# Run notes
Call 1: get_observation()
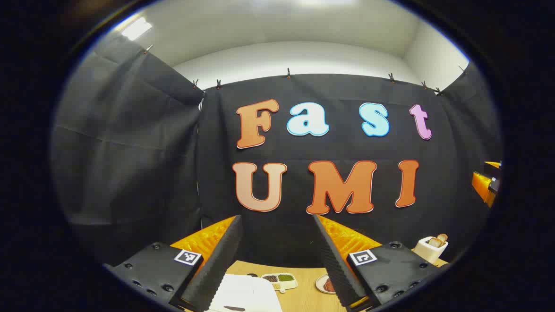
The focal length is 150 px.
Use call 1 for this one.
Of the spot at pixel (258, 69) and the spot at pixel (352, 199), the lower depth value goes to the spot at pixel (352, 199).
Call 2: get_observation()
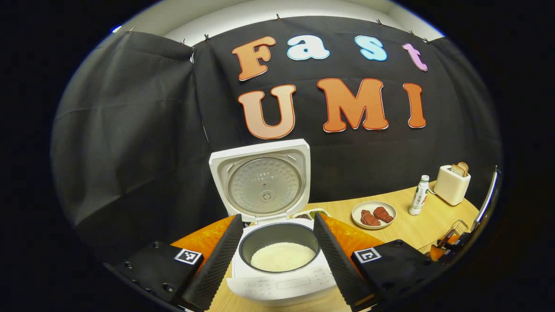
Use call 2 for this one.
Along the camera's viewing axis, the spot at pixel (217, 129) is 91 cm out.
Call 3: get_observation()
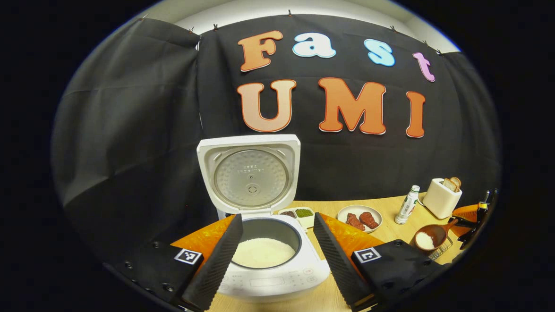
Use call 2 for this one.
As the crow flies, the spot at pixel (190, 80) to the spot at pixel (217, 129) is 45 cm.
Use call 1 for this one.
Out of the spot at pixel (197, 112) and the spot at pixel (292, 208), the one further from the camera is the spot at pixel (197, 112).
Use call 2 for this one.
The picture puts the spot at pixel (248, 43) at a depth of 70 cm.
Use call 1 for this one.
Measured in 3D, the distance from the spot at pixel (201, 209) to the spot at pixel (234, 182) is 36 cm.
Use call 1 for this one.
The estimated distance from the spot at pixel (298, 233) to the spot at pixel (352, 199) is 33 cm.
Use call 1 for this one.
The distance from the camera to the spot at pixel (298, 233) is 69 cm.
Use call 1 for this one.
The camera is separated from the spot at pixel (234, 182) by 91 cm.
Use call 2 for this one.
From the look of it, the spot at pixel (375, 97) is 59 cm from the camera.
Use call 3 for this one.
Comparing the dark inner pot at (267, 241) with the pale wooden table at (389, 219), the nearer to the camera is the dark inner pot.
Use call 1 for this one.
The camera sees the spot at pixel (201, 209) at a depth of 92 cm.
